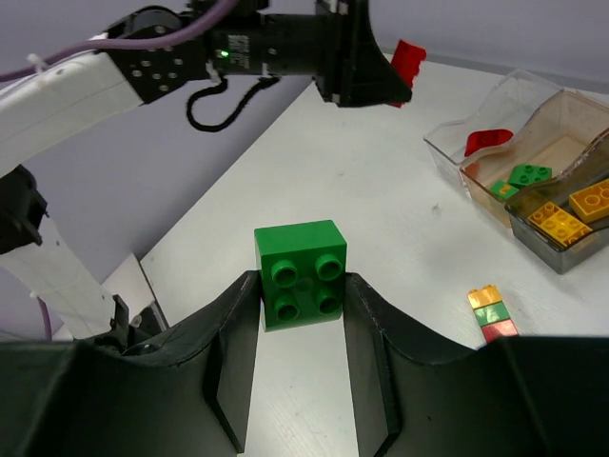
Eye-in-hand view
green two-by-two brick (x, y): (302, 271)
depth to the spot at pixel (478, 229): 0.486 m
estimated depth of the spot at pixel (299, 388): 0.492 m
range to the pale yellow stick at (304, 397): pale yellow stick not found
